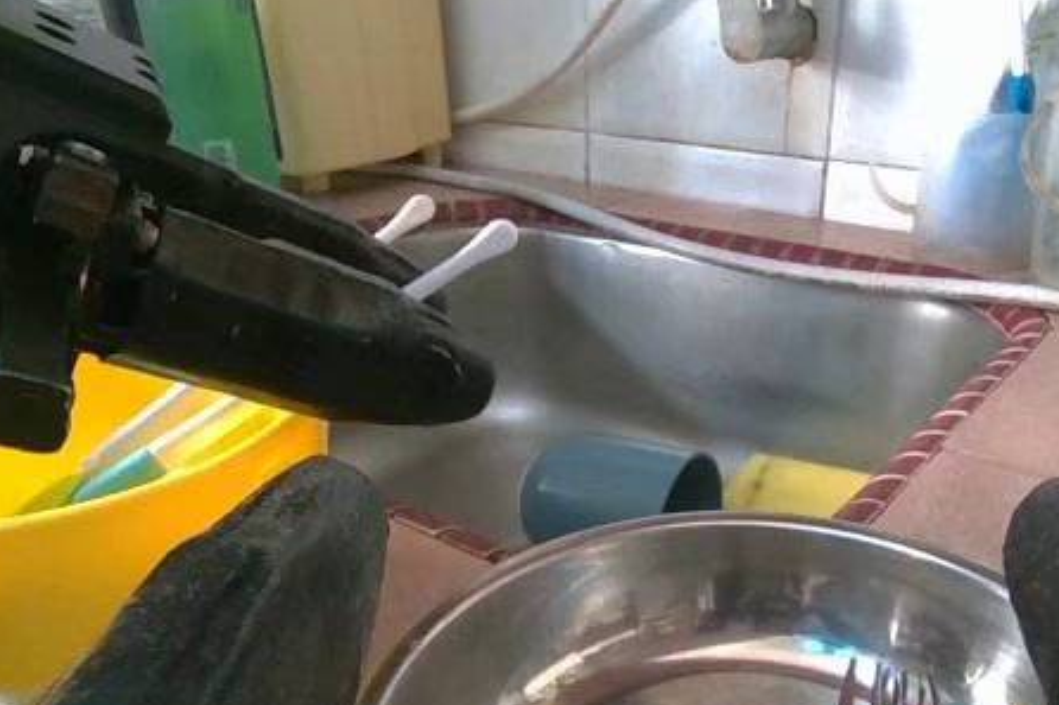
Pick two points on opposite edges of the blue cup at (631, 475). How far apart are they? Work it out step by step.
Physical size ≈ 10.3 cm
Opposite edges: (521, 495), (713, 461)
Size in pixels = √((713 − 521)² + (495 − 461)²) = 195 px
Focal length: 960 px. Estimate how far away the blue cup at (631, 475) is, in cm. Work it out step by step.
Distance from the camera = focal length × physical size ÷ size in pixels = 960 × 10.3 ÷ 195 = 50.7 cm
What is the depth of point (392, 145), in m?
0.681
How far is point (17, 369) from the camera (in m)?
0.130
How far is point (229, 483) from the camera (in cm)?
17.5
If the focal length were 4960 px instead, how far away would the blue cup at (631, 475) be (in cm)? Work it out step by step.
Distance from the camera = focal length × physical size ÷ size in pixels = 4960 × 10.3 ÷ 195 = 262.0 cm
